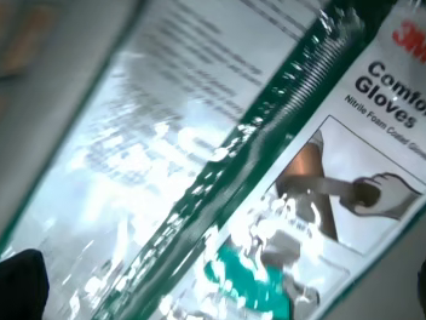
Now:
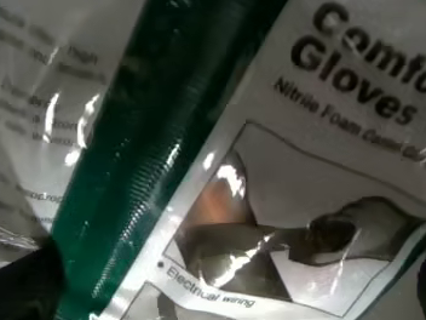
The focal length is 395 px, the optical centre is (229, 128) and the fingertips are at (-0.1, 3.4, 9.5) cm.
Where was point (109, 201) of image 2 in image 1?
[242, 154]
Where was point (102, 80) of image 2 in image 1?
[259, 84]
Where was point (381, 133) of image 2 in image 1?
[397, 130]
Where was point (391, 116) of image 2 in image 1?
[402, 121]
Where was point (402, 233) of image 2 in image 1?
[408, 201]
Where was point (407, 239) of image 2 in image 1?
[410, 205]
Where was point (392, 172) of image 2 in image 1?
[403, 157]
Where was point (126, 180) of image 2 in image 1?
[255, 142]
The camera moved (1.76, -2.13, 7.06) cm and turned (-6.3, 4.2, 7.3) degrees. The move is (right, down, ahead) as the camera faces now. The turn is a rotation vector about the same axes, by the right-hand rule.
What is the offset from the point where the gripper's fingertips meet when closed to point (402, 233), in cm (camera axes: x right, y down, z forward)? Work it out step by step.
Same point in image 1: (408, 201)
Lens distortion: small
Without the rotation = (408, 201) rotated by (6.3, -4.2, -7.3) degrees = (377, 135)
Parallax in y = 135 - 233 = -98 px
Pixels from centre = 135 - 128 = 7 px
Depth = (focal length * move down - pixels from centre * move ahead) / parallax = (395 * (-2.13) - 7 * 7.06) / (-98) = (-841.35 - 49.42) / (-98) = -890.77 / (-98) = 9.1 cm
Right of the camera = (x - centre x) * depth / focal length = (402 - 229) * 9.1 / 395 = 4.0 cm
Down from the camera = (y - centre y) * depth / focal length = (233 - 128) * 9.1 / 395 = 2.4 cm
From the fingertips = (right, down, depth) - fingertips = (4.0, 2.4, 9.1) - (-0.1, 3.4, 9.5) = (4.1, -1.0, -0.4) cm
If I closed now, would that point be between the fingertips? maybe
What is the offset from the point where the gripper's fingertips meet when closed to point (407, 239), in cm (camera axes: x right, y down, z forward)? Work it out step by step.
Same point in image 1: (410, 205)
Lens distortion: small
Without the rotation = (410, 205) rotated by (6.3, -4.2, -7.3) degrees = (379, 138)
Parallax in y = 138 - 239 = -101 px
Pixels from centre = 138 - 128 = 10 px
Depth = (focal length * move down - pixels from centre * move ahead) / parallax = (395 * (-2.13) - 10 * 7.06) / (-101) = (-841.35 - 70.6) / (-101) = -911.95 / (-101) = 9.0 cm
Right of the camera = (x - centre x) * depth / focal length = (407 - 229) * 9.0 / 395 = 4.1 cm
Down from the camera = (y - centre y) * depth / focal length = (239 - 128) * 9.0 / 395 = 2.5 cm
From the fingertips = (right, down, depth) - fingertips = (4.1, 2.5, 9.0) - (-0.1, 3.4, 9.5) = (4.2, -0.9, -0.5) cm
If I closed now, would that point be between the fingertips? maybe
